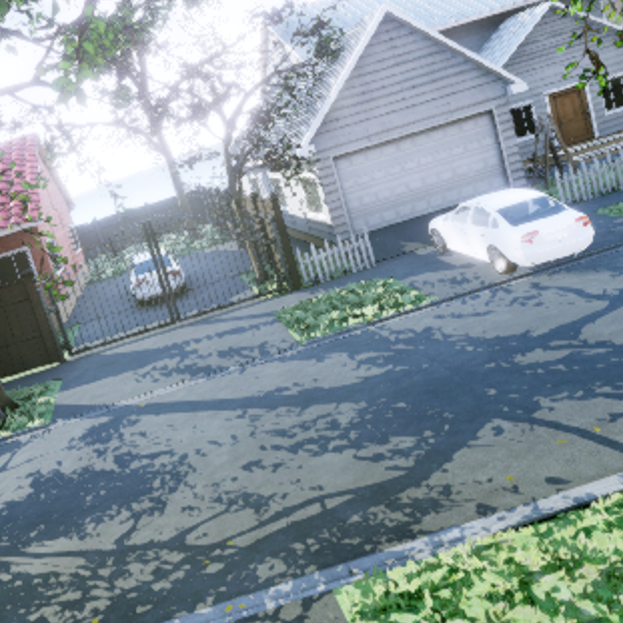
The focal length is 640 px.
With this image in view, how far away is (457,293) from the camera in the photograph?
1419 cm

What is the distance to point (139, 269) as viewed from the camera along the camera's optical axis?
69.0 ft

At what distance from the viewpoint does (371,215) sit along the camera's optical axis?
776 inches

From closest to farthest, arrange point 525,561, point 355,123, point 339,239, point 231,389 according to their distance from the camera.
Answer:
1. point 525,561
2. point 231,389
3. point 339,239
4. point 355,123

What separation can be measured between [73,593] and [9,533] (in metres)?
2.16

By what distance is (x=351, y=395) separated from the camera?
10.5 metres

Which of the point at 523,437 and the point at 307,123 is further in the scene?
the point at 307,123

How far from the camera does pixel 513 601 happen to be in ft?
19.0

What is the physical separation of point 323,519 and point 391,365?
13.9 ft

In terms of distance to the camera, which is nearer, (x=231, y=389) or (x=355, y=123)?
(x=231, y=389)

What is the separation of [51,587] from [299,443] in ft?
12.2

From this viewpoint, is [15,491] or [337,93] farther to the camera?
[337,93]

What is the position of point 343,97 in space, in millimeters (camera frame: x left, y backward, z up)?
(-807, -18641, 6279)

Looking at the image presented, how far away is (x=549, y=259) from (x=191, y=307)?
9.35m

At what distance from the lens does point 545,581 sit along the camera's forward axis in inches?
237

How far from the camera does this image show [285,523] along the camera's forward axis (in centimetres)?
758

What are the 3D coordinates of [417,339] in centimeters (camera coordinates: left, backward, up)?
(-177, -1223, -44)

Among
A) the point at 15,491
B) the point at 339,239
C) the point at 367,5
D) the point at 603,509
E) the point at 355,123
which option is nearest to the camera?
the point at 603,509

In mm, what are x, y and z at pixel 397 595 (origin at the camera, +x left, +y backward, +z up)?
(-676, -6202, -2484)

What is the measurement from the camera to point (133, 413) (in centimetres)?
1193

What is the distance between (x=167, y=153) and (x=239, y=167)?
50.8 feet

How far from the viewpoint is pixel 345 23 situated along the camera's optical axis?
27816 mm

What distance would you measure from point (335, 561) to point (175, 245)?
27546 mm
